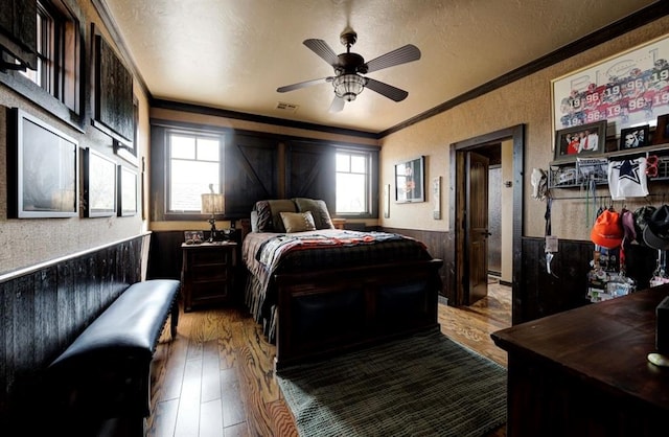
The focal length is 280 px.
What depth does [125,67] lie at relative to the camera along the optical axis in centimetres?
247

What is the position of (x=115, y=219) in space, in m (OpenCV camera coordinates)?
(-1.79, 0.00, 2.28)

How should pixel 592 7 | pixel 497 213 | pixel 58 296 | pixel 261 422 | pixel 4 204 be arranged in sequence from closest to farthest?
pixel 4 204, pixel 58 296, pixel 261 422, pixel 592 7, pixel 497 213

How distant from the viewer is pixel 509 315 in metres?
3.34

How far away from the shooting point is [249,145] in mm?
4277

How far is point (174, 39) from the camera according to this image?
2.43 metres

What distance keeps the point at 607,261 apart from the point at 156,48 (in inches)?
169

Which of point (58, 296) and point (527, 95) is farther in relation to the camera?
point (527, 95)

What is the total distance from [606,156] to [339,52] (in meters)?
2.40

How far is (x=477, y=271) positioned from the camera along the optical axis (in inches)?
155

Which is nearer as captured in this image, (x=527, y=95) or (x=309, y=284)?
(x=309, y=284)

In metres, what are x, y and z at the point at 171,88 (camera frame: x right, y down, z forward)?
(-2.00, -1.60, 3.42)

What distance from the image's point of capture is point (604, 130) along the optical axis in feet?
7.30

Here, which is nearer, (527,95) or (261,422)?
(261,422)

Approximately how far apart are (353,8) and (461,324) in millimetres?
3145

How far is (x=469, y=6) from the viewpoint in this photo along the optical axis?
6.63 feet

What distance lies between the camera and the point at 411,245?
2.73 meters

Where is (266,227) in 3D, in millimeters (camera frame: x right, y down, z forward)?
(-927, 120, 3770)

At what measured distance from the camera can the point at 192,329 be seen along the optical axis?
9.43 ft

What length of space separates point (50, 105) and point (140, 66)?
1996mm

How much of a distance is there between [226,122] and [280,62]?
1744mm

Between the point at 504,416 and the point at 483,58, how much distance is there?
2.95 meters

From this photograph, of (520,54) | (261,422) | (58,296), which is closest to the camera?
(58,296)
